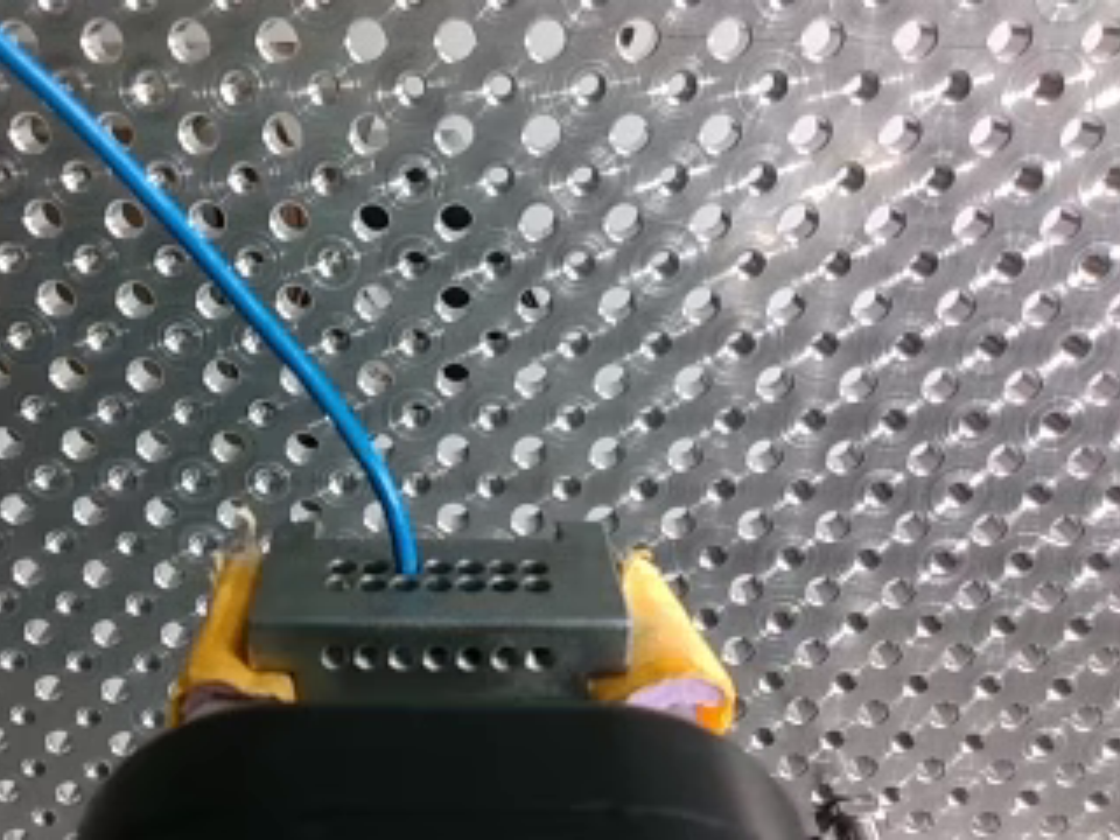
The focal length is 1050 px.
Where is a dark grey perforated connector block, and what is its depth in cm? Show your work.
Position in the image: (495, 628)
Edges: (253, 614), (624, 614)
Apparent span = 624 − 253 = 371 px
Physical span ≈ 3.9 cm
Distance from the camera = focal length × physical span / apparent span = 1050 × 3.9 / 371 = 11.0 cm
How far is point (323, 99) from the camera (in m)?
0.244
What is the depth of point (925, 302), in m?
0.255
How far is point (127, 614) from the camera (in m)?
0.306
